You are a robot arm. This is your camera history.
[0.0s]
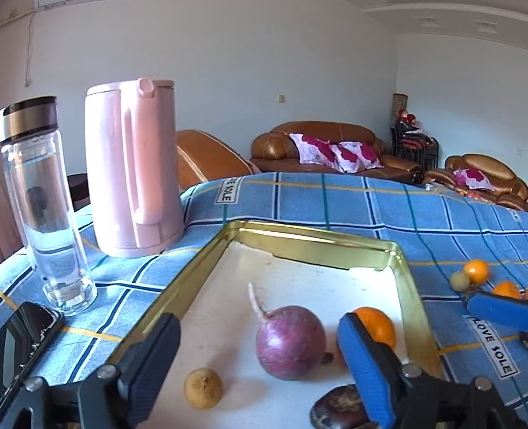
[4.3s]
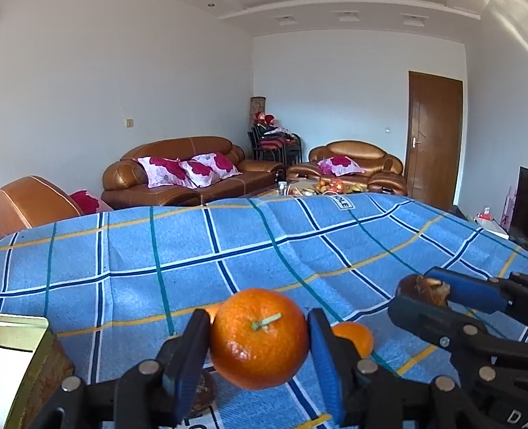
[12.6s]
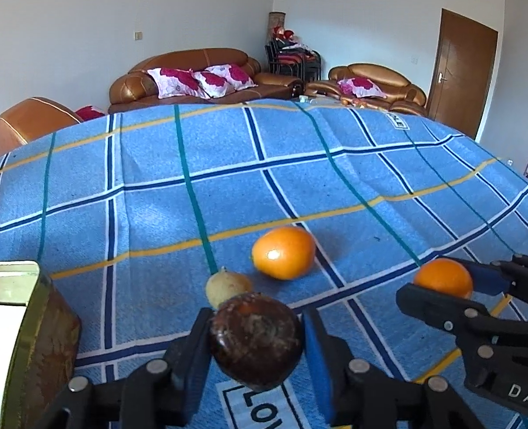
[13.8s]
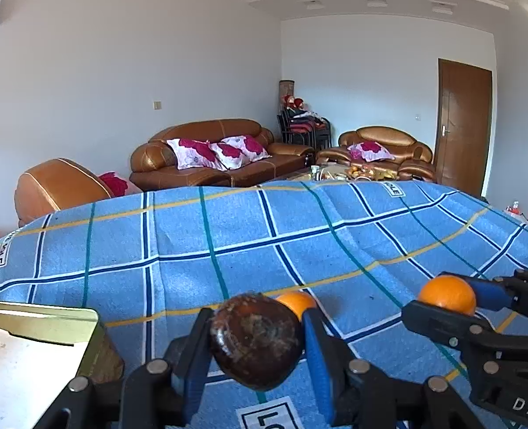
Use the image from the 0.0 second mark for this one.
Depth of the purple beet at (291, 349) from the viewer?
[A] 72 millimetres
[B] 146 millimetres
B
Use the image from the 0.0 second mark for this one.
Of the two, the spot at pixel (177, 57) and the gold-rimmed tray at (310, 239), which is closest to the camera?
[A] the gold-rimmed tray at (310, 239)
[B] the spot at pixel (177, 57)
A
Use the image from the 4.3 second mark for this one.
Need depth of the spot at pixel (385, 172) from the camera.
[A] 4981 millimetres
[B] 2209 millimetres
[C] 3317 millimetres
C
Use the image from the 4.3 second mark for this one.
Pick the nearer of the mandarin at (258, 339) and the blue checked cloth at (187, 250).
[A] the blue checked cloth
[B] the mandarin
B
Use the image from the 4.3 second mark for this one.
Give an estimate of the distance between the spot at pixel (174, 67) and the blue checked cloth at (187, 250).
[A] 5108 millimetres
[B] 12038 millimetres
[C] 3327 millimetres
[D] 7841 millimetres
C
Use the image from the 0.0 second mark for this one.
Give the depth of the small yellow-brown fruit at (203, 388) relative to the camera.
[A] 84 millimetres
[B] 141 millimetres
B
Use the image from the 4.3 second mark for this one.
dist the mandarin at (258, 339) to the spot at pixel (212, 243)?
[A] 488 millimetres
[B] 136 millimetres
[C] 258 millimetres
C
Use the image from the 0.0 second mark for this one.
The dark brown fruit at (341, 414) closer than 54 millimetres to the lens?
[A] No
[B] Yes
A
